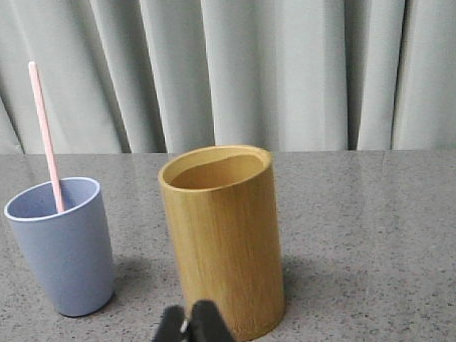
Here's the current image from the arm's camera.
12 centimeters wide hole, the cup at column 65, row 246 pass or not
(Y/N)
Y.
